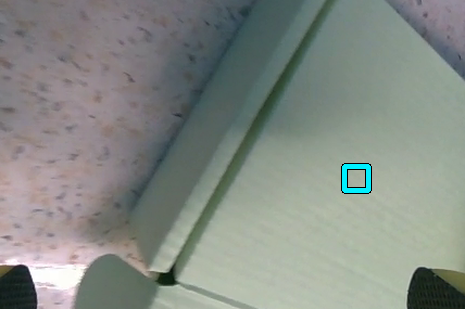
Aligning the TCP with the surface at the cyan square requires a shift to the right.
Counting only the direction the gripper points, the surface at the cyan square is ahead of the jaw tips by forty-nine millimetres.
